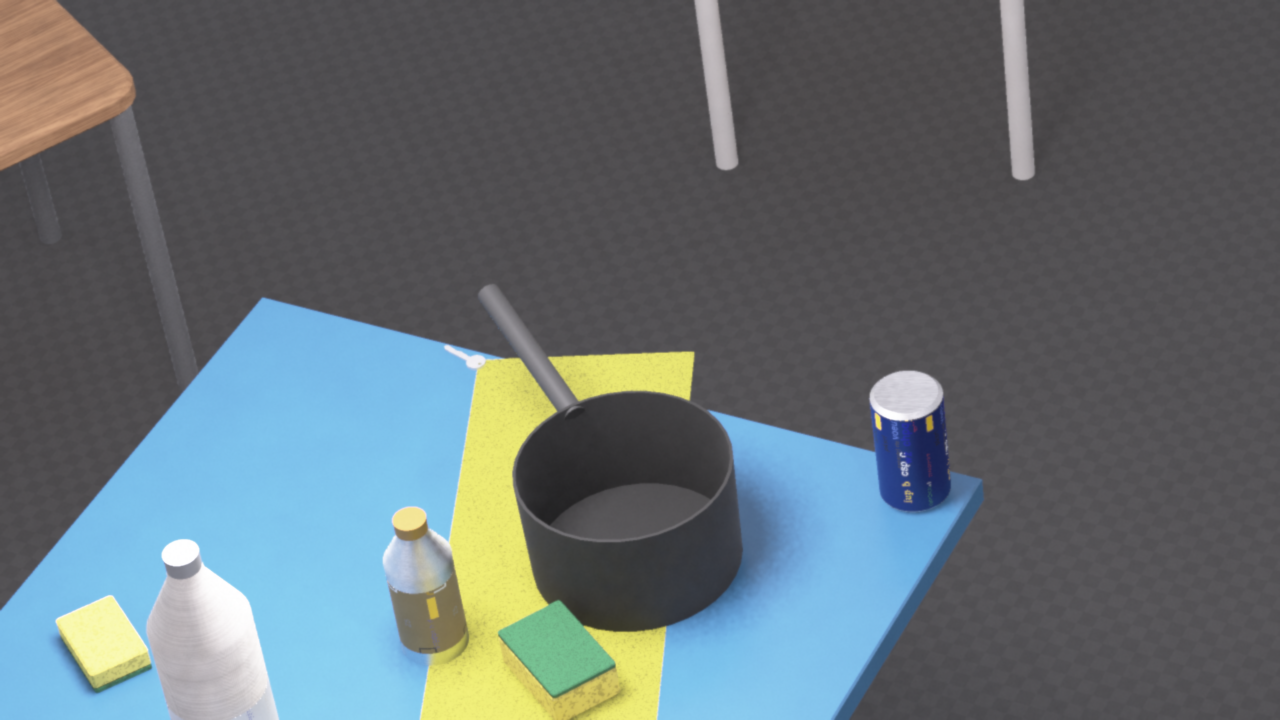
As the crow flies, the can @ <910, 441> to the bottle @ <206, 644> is 0.7 metres.
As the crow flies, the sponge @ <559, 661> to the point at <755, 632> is 0.2 metres.
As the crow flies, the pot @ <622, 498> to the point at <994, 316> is 1.2 metres.
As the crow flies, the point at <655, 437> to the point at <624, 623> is 0.2 metres.
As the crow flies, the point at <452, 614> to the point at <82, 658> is 0.3 metres.
